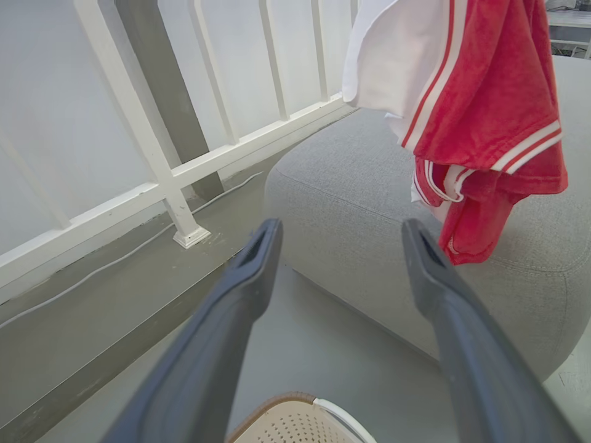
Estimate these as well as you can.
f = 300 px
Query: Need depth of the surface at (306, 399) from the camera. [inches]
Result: 16.3
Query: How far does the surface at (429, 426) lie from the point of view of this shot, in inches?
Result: 18.9
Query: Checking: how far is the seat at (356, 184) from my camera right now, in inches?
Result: 18.5
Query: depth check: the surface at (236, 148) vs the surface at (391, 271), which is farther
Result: surface at (236, 148)
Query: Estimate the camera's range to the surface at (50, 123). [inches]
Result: 29.4
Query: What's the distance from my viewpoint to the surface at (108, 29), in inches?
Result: 21.4
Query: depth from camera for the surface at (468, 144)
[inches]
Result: 8.4
